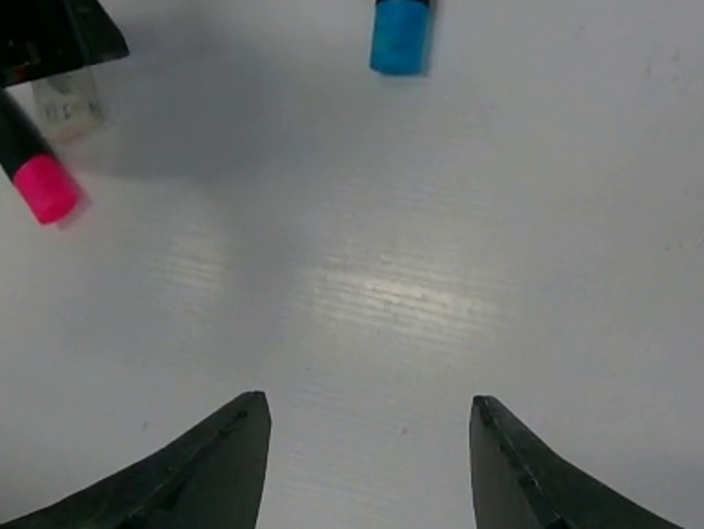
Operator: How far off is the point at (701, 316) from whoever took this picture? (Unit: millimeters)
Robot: about 305 mm
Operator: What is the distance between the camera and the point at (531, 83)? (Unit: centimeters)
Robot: about 34.5 cm
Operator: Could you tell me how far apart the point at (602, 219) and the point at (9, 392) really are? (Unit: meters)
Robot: about 0.342 m
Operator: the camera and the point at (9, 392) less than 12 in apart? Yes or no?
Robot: no
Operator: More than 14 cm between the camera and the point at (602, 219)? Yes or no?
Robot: yes
